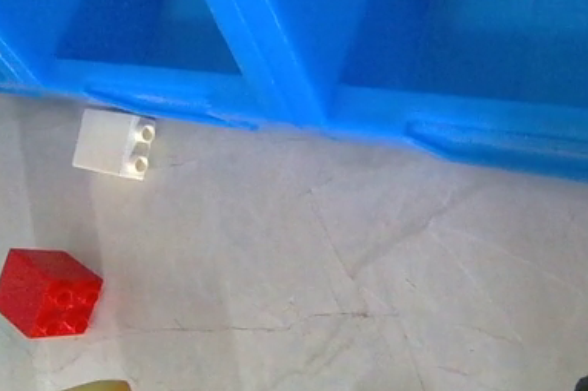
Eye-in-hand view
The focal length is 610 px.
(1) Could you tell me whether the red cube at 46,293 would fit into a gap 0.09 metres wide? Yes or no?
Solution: Yes.
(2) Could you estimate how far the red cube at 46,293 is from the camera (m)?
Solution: 0.289 metres.
